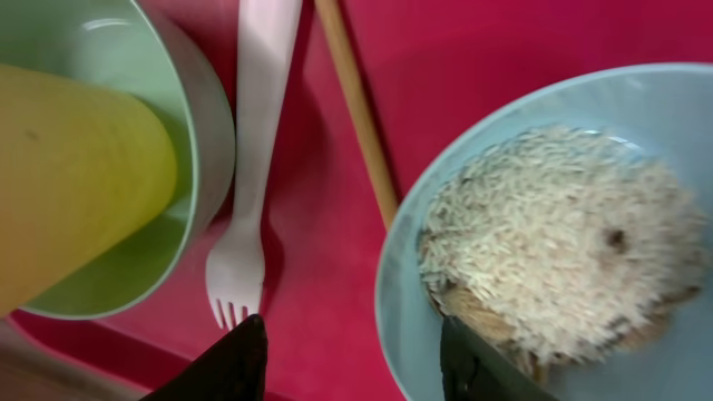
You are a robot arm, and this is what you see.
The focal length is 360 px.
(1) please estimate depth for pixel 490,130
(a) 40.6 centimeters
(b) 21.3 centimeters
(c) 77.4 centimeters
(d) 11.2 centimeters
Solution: d
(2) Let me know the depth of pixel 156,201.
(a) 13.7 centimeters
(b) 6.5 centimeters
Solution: a
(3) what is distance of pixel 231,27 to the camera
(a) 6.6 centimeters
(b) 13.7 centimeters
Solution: b
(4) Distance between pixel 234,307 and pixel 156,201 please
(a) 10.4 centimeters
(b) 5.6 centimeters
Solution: b
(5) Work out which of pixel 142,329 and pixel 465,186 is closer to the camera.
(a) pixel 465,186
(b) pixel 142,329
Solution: a
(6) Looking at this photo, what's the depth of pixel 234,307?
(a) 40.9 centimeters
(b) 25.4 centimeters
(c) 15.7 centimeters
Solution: c
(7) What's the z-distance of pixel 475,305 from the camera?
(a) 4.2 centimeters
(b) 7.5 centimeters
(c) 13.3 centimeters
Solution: c
